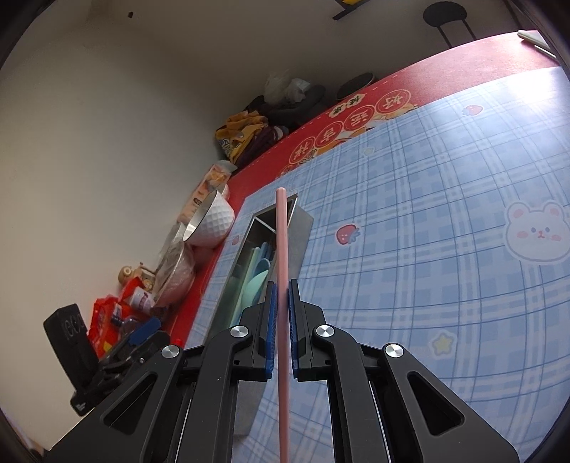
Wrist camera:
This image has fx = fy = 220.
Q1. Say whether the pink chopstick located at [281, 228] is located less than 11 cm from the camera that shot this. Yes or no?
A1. No

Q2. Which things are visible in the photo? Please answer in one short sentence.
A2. The photo shows a thin pink stick, black gripper fingers, a grey tray holding several items, a blue checked cloth over a red one, some bowls and a stool.

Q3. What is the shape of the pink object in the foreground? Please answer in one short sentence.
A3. It is long, thin and straight.

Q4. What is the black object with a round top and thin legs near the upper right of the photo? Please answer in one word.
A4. Stool

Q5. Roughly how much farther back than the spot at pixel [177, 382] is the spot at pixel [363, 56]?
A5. 69.8 cm

